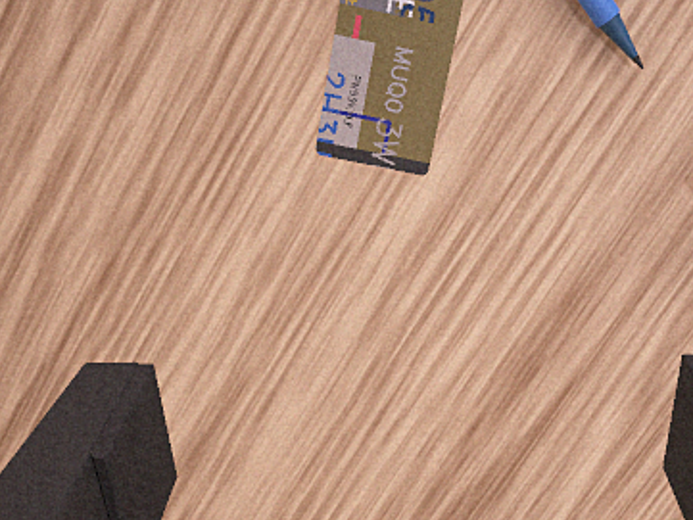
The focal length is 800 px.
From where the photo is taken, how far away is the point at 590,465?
414 millimetres

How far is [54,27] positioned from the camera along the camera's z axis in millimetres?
373

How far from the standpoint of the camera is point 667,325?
39.4 cm

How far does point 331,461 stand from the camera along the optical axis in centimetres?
42.0

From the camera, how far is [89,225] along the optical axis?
1.294 feet

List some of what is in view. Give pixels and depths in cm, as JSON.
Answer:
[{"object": "card", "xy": [388, 68], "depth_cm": 36.9}]

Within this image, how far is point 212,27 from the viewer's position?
37.0 cm

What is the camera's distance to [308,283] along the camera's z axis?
0.397 meters

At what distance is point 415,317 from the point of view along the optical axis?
399mm
